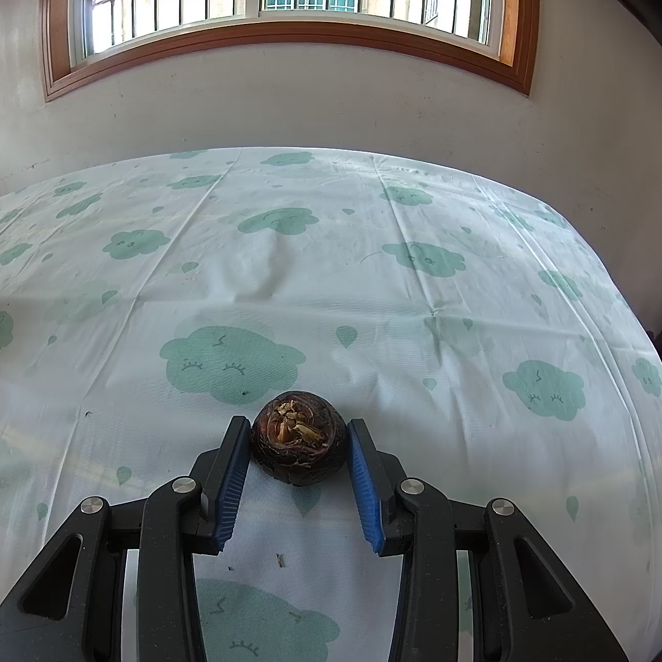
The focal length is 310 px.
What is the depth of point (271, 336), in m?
0.16
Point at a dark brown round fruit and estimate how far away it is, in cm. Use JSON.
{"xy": [299, 442], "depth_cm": 10.6}
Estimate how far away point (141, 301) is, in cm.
17.9
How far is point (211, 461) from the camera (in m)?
0.09
